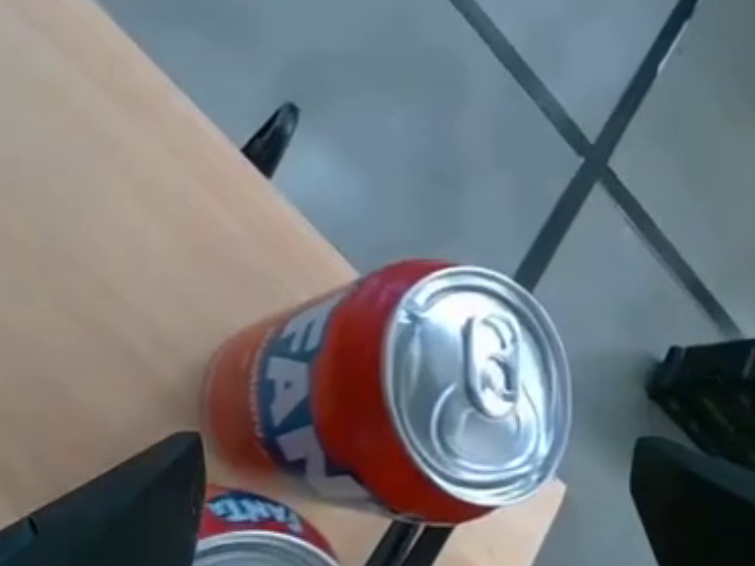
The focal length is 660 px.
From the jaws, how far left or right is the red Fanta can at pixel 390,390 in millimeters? Probably 7 millimeters left.
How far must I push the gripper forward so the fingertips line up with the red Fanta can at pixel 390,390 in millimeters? Still 28 millimeters.
